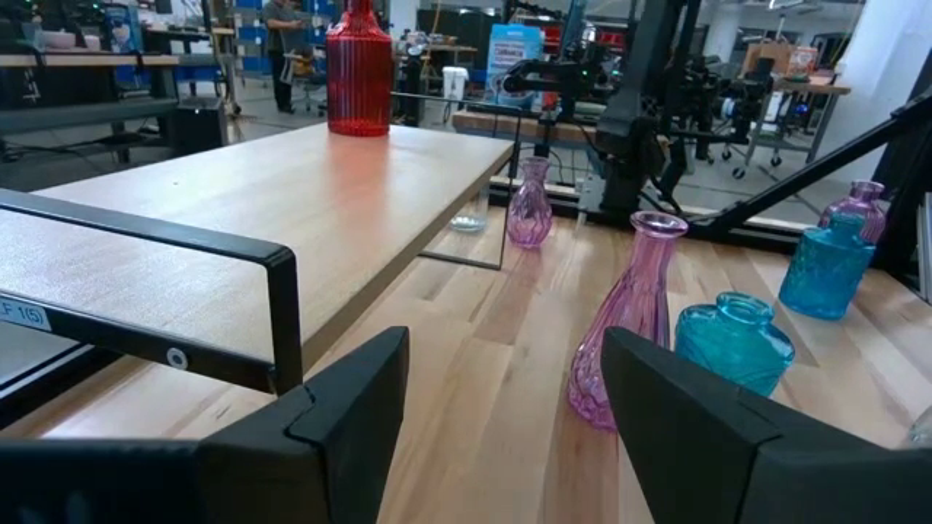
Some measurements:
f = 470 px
When the small blue vase at (730, 339) is dragged toward the photo's centre, which side of it trails, left or right?
Right.

After turning the picture upside down, would the small blue vase at (730, 339) end up nearer the bottom edge than the red vase at (357, 41)?
No.

Rotate the picture 90 degrees anticlockwise: which edge, bottom or top, is the small blue vase at (730, 339) now closer to?
Top.

Viewed from the camera, which direction does the pink vase at (632, 310) move if it trades places with the red vase at (357, 41): right or left?
Left.

Approaching the pink vase at (632, 310) to sweep it over to the red vase at (357, 41): come at it from the right or left, in camera terms?
Right.

Sliding a ruler held flat across the picture from its bottom edge upward, which of the red vase at (357, 41) or the pink vase at (632, 310) does the ruler reach first?
The pink vase.

